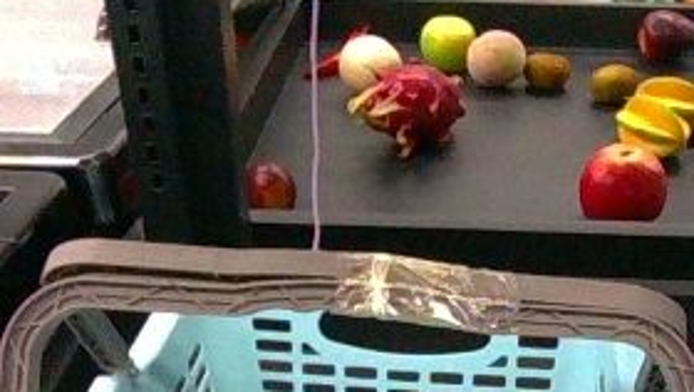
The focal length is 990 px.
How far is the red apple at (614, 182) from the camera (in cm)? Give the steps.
Physical size ≈ 9.3 cm
Opposite edges: (581, 182), (667, 182)
Size in pixels = 667 − 581 = 86 px
Distance from the camera = focal length × physical size ÷ size in pixels = 990 × 9.3 ÷ 86 = 107.1 cm
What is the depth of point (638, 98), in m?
1.291
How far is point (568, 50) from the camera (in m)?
1.587
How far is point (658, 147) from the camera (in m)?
1.237
